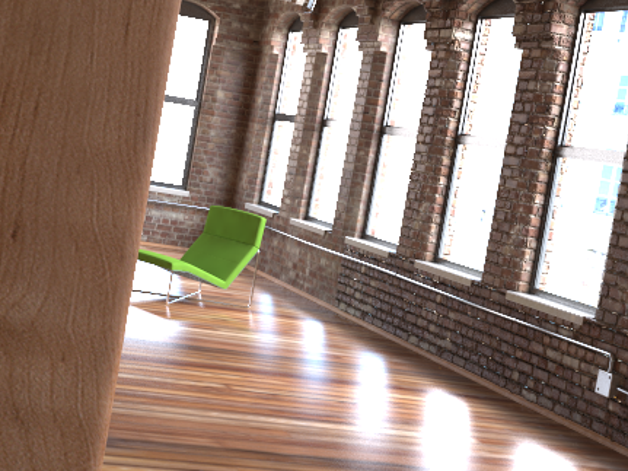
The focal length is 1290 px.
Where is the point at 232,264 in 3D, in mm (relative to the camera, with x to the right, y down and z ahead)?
(-683, 241, 10765)

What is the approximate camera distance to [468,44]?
34.0ft

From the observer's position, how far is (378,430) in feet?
23.0

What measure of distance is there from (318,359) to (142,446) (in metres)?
3.34

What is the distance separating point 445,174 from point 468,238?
65cm

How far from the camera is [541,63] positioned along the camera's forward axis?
9.07m

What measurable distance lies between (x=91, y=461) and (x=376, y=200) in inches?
435

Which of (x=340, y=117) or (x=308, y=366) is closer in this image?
(x=308, y=366)

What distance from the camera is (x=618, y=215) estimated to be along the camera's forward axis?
8.00 meters

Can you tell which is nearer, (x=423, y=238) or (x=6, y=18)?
(x=6, y=18)

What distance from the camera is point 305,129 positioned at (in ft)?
43.3

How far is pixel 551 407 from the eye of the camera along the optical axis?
840cm

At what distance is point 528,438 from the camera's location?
759 centimetres

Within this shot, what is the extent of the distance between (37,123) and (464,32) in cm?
989

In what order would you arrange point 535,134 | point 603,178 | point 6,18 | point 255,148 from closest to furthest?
point 6,18 < point 603,178 < point 535,134 < point 255,148

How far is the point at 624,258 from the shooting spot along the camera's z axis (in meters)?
7.89

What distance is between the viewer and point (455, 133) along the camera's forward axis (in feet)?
34.1

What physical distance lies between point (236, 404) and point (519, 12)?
386 cm

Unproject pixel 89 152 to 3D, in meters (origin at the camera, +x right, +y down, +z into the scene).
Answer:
(-0.12, -0.04, 0.66)

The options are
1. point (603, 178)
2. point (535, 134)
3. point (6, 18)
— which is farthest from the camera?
point (535, 134)

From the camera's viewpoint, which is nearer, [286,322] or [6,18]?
[6,18]

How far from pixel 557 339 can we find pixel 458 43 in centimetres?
291

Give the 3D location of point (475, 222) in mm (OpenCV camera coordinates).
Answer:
(1228, -104, 9963)
